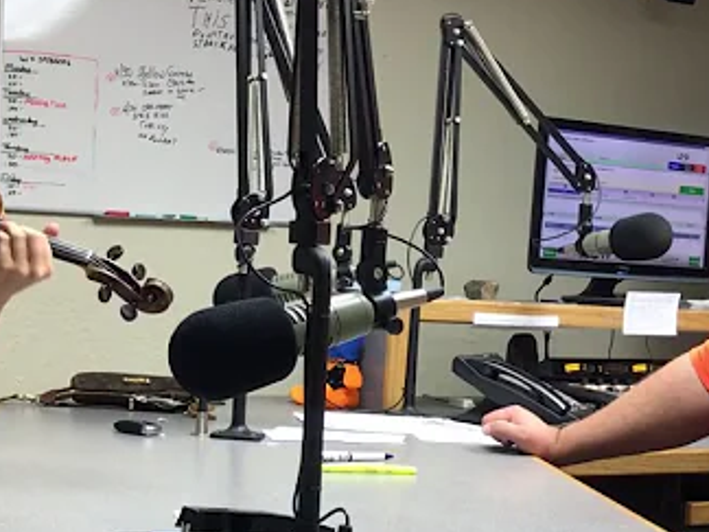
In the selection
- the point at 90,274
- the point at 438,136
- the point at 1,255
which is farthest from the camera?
the point at 438,136

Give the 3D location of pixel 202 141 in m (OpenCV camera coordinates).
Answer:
(-0.42, -0.34, 3.45)

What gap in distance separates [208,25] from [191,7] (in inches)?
2.6

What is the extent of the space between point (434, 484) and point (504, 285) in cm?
242

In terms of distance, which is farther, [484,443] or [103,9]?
[103,9]

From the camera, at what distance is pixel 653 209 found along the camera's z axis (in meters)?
3.60

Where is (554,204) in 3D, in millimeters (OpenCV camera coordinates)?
(519, -158, 3311)

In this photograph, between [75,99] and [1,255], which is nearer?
[1,255]

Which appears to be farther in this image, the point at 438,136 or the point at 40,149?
the point at 40,149

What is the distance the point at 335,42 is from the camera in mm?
1180

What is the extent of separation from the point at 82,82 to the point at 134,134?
0.20 metres

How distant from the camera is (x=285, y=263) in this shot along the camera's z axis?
3680 mm

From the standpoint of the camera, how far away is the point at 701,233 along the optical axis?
370cm

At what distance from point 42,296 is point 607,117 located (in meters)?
2.03

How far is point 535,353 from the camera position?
3.13 m

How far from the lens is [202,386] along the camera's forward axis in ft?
3.44

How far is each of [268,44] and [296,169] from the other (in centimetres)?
109

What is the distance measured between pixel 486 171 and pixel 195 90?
1069mm

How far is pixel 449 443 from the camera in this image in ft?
6.95

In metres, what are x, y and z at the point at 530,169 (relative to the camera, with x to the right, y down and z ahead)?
(0.57, -0.31, 4.11)

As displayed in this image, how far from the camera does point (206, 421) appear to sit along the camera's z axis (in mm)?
2134

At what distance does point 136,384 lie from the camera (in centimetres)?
245

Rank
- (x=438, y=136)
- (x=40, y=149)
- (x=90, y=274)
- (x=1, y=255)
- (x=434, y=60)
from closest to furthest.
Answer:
1. (x=1, y=255)
2. (x=90, y=274)
3. (x=438, y=136)
4. (x=40, y=149)
5. (x=434, y=60)
